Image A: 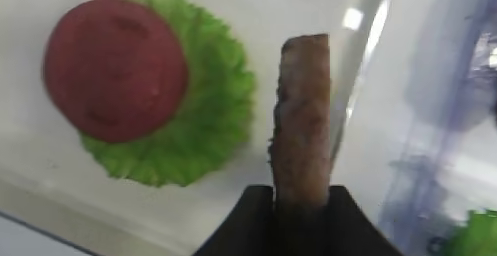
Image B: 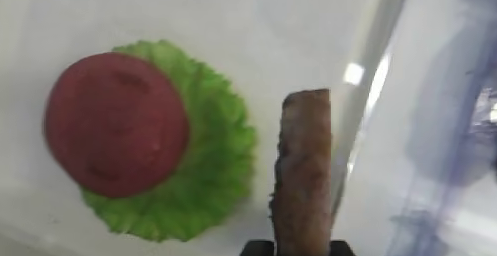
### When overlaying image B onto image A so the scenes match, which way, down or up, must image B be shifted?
up

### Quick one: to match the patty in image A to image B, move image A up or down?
down

